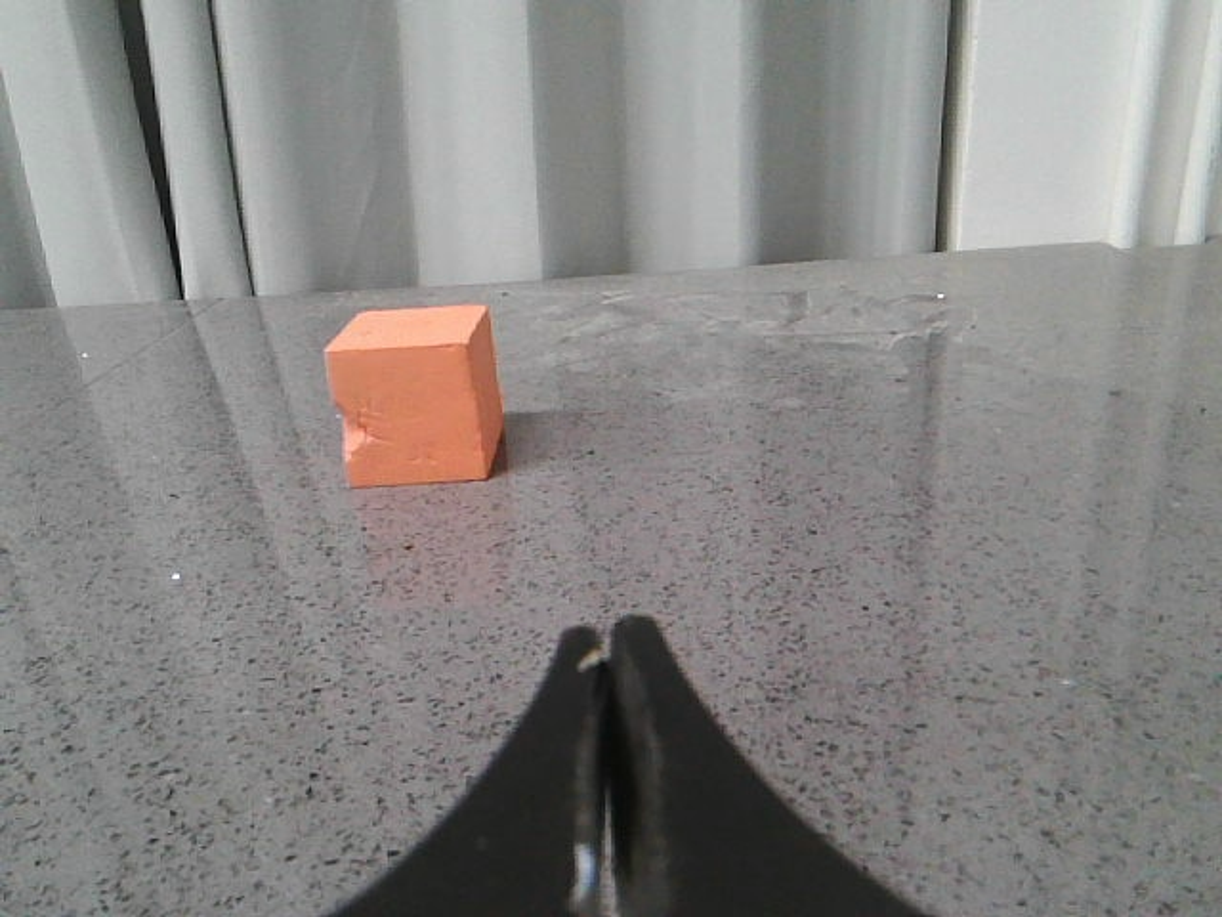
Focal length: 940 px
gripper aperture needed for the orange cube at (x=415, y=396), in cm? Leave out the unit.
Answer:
7.4
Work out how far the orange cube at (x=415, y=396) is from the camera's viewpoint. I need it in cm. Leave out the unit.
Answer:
38.5
